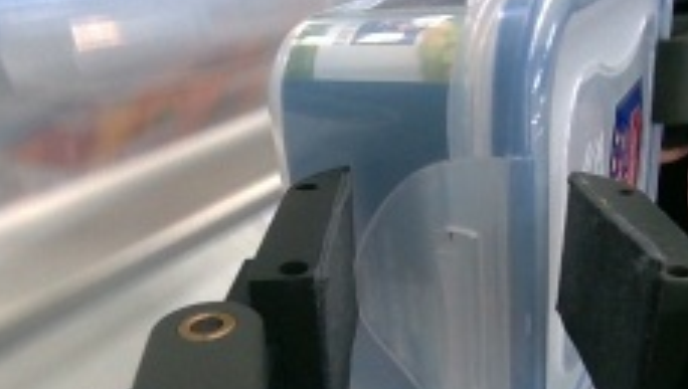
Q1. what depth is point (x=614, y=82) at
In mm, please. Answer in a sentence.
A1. Point (x=614, y=82) lies at roughly 156 millimeters from the camera.

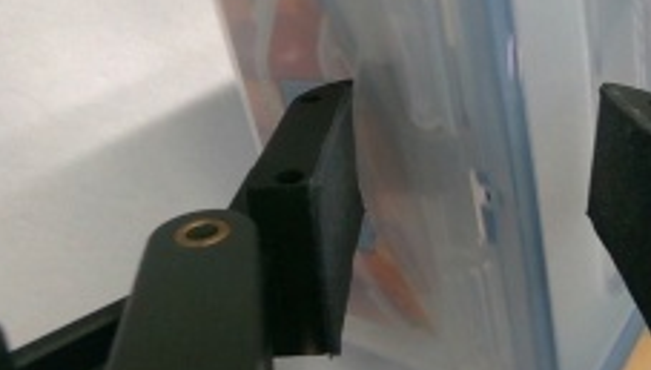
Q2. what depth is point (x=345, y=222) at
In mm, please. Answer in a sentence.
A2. Point (x=345, y=222) lies at roughly 98 millimeters from the camera.

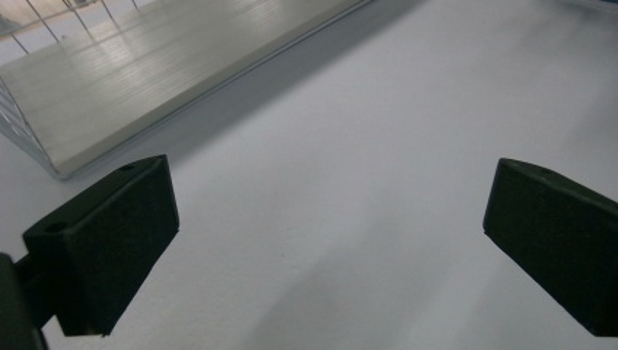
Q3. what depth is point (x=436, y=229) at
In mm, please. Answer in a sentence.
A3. Point (x=436, y=229) lies at roughly 165 millimeters from the camera.

